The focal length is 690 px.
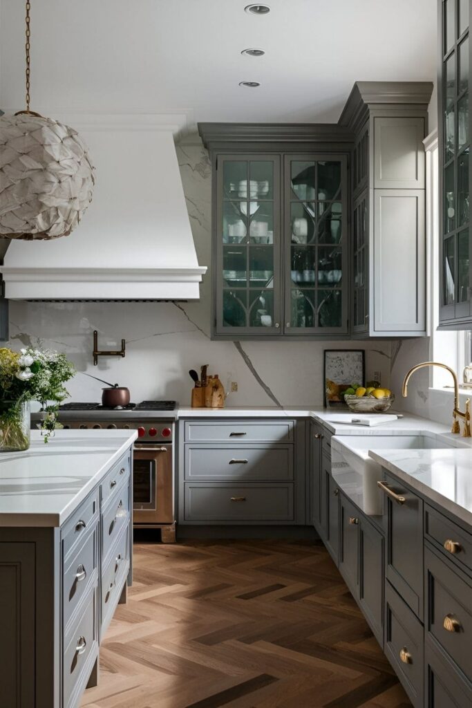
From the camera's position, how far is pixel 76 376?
5176 millimetres

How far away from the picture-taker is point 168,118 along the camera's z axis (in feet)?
15.4

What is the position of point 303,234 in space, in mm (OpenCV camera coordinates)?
(472, -839, 4859)

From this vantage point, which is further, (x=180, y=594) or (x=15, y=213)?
(x=180, y=594)

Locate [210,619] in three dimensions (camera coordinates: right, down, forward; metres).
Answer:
(-0.12, 1.26, 3.28)

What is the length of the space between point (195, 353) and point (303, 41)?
7.81ft

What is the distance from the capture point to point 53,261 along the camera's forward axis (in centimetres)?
465

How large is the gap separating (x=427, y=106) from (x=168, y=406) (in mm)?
2532

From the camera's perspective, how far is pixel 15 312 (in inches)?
202

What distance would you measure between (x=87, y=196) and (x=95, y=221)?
239cm

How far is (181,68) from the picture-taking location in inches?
154

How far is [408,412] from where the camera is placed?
467 centimetres

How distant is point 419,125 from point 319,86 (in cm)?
67

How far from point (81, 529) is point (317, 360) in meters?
3.35

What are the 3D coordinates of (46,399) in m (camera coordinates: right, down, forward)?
(-0.73, 0.18, 2.65)

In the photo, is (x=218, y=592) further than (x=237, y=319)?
No

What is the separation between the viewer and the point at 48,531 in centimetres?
174

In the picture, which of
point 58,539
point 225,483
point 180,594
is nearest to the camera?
point 58,539

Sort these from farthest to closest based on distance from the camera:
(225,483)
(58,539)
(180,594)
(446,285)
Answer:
1. (225,483)
2. (180,594)
3. (446,285)
4. (58,539)

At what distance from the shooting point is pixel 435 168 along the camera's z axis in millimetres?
4258

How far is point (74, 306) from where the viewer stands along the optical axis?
5.16 m

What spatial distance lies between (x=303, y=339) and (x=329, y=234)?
0.76 m

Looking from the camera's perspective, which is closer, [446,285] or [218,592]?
[446,285]
